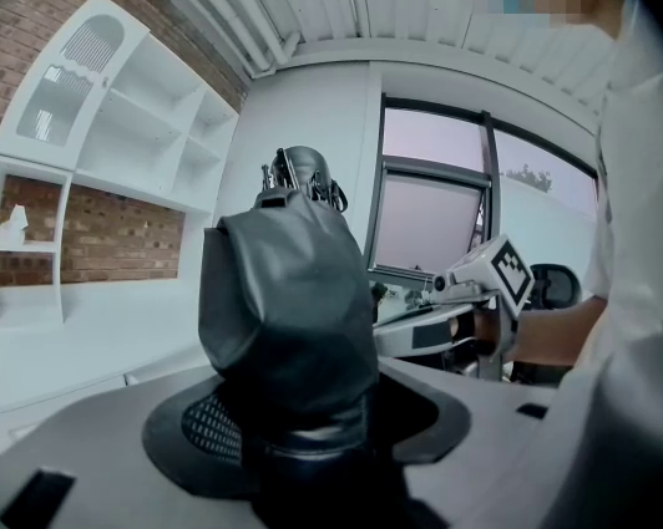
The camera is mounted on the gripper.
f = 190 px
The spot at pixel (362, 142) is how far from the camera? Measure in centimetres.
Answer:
Looks like 116.2 cm.
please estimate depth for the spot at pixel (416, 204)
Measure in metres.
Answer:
Somewhere near 1.412 m.
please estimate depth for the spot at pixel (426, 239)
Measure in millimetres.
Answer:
It's 1394 mm away.
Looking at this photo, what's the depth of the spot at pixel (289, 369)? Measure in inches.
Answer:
I'd say 2.6 in.
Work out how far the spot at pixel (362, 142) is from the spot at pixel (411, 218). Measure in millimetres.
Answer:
675 mm
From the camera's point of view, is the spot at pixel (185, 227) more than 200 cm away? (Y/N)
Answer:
N
